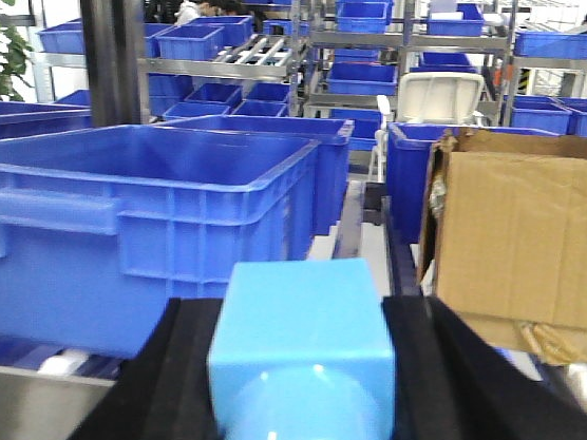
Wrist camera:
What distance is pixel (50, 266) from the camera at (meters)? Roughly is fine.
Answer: Close to 0.45 meters.
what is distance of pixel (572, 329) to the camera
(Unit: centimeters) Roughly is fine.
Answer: It's 48 centimeters away.
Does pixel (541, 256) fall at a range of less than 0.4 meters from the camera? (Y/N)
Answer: N
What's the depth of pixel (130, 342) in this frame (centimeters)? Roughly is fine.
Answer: I'd say 46 centimeters.
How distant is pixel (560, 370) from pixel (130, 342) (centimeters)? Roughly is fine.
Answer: roughly 39 centimeters
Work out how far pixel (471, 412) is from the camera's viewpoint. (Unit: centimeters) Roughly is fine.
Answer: The camera is 8 centimeters from pixel (471, 412).
